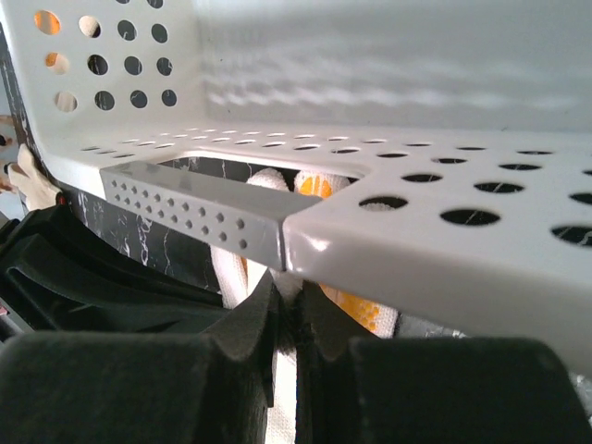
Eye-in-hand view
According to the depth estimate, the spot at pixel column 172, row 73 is 18 cm from the camera.
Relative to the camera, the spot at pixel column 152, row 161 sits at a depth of 12 cm.
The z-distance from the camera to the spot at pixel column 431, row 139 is 11 cm.
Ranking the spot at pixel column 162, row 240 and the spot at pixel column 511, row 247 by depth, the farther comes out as the spot at pixel column 162, row 240.
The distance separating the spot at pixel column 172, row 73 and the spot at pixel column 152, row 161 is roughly 8 cm.
